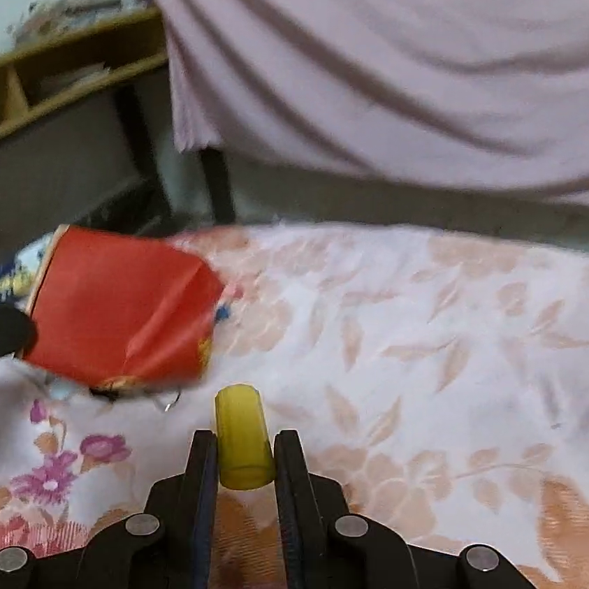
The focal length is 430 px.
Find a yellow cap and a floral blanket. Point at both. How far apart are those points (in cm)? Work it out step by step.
Yellow cap: pixel (241, 425), depth ≈ 11.8 cm
Floral blanket: pixel (478, 390), depth ≈ 17.1 cm
Offset across the image ≈ 10.7 cm
Depth offset = 17.1 − 11.8 = 5.3 cm
Straight-line distance = √(offset across the image² + depth offset²) = √(10.7² + 5.3²) = 11.9 cm
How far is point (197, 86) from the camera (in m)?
0.963
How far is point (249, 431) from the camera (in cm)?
11.6
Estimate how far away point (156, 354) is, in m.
0.171
